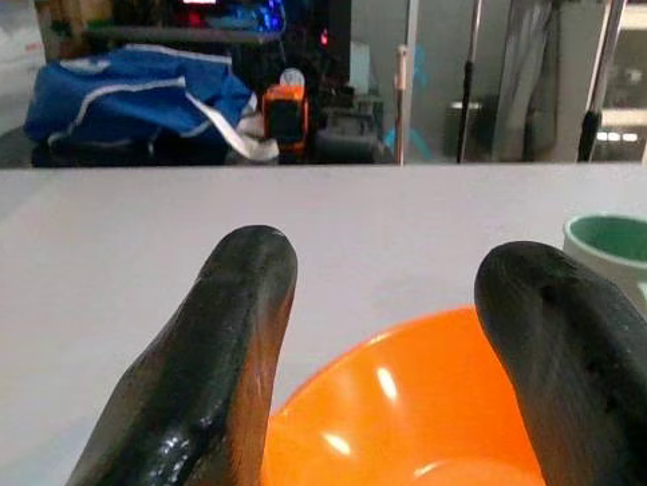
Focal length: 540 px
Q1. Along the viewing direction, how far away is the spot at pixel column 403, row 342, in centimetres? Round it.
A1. The depth is 29 centimetres.

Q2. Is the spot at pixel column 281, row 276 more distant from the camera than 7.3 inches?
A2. No.

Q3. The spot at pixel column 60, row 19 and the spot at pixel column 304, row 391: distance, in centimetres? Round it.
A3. roughly 106 centimetres

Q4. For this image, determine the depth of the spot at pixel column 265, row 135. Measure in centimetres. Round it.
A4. It's 83 centimetres away.

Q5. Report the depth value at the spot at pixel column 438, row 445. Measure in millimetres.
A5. The camera is 273 millimetres from the spot at pixel column 438, row 445.

